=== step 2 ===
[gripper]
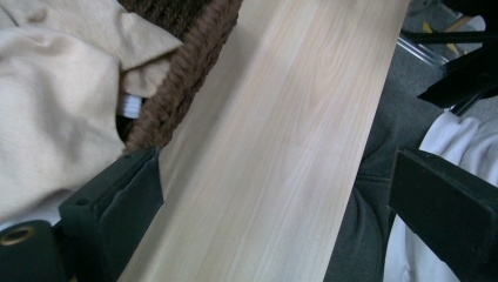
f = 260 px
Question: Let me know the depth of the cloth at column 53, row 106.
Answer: 6.0 inches.

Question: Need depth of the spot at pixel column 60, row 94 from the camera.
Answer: That's 6.2 inches.

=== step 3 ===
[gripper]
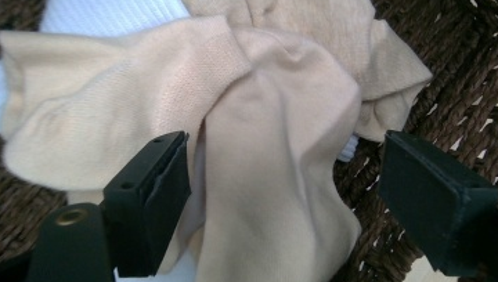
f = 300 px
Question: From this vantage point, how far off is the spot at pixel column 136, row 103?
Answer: Its depth is about 4.4 inches.

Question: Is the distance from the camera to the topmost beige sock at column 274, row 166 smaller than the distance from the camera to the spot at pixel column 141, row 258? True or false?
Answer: False

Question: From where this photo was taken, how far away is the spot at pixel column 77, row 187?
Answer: Its depth is about 4.1 inches.

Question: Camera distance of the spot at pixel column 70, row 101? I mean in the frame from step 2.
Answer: It's roughly 6.3 inches from the lens.

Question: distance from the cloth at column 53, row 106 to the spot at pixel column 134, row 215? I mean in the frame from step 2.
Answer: 4.8 inches or so.

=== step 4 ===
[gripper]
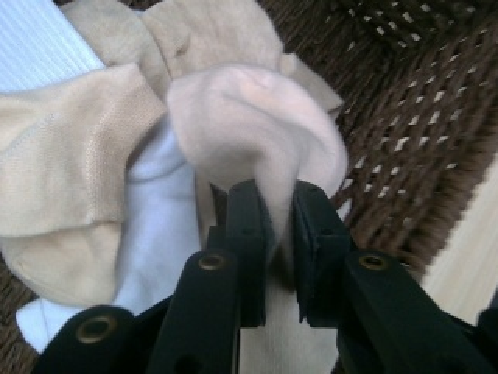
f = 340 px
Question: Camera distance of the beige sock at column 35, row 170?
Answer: Approximately 5.0 inches.

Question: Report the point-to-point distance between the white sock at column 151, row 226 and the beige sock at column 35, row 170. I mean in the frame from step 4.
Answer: 2.4 inches or so.

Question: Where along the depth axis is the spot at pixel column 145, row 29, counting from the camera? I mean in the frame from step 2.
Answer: 7.4 inches, roughly.

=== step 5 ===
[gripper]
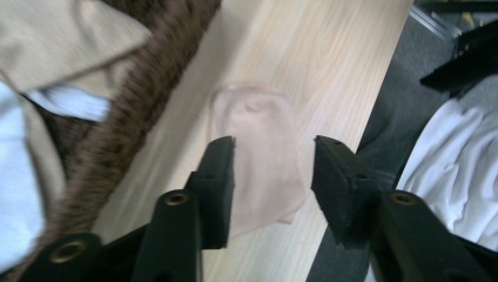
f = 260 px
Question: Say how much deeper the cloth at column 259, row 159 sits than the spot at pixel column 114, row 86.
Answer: Close to 1.9 inches.

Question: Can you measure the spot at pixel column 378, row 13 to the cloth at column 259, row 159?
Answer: 7.9 inches or so.

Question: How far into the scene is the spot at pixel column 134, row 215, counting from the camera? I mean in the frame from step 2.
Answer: It's about 2.9 inches away.

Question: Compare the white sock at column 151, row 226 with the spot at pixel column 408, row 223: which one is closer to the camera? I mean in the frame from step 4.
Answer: Going with the spot at pixel column 408, row 223.

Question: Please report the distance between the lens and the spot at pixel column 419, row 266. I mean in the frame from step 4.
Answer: Estimated at 4.3 inches.

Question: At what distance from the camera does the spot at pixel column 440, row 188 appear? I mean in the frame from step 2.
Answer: About 2.8 inches from the camera.

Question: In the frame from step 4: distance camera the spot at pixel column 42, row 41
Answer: The spot at pixel column 42, row 41 sits about 5.5 inches away.

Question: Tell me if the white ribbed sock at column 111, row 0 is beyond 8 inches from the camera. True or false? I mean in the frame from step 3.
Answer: False

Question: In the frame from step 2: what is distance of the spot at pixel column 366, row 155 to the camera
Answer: Around 14.4 inches.

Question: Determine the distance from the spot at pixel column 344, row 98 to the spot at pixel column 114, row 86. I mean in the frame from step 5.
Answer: Close to 7.8 inches.

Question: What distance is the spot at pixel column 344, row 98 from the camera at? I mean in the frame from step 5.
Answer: Approximately 9.7 inches.

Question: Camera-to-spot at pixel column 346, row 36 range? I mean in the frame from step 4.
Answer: The camera is 8.9 inches from the spot at pixel column 346, row 36.

